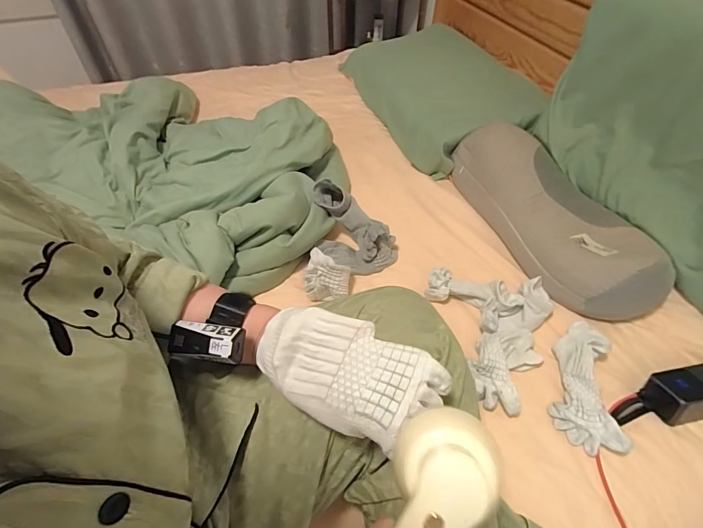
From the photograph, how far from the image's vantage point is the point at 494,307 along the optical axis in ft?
1.938

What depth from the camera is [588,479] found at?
1.526 ft

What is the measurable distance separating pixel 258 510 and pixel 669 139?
0.810 metres

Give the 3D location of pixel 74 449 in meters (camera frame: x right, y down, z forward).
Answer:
(-0.154, 0.103, 0.206)

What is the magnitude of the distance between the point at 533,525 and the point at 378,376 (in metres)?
0.290

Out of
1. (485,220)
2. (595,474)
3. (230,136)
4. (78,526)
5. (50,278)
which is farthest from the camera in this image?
(230,136)

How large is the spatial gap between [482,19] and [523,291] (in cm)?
95.1

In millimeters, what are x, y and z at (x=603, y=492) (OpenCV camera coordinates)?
(314, 285, 459)

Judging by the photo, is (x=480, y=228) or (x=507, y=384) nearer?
(x=507, y=384)

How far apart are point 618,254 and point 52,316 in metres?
0.708

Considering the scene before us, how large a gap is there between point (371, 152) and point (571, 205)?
0.483 meters

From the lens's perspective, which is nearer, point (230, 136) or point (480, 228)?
point (480, 228)

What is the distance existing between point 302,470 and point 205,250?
385mm

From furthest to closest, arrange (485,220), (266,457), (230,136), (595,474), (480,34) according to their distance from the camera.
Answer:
1. (480,34)
2. (230,136)
3. (485,220)
4. (595,474)
5. (266,457)

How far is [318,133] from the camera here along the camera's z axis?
2.636 feet

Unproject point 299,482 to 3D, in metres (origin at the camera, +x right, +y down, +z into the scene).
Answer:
(-0.050, 0.211, 0.356)

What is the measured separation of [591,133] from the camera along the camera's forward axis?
72.9cm

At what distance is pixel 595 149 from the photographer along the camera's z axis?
0.724 metres

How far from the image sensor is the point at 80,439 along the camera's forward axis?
0.681ft

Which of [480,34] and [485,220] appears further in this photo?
[480,34]

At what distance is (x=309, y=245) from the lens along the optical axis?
692 mm

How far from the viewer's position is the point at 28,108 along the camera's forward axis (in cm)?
86.7

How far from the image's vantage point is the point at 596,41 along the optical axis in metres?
0.716
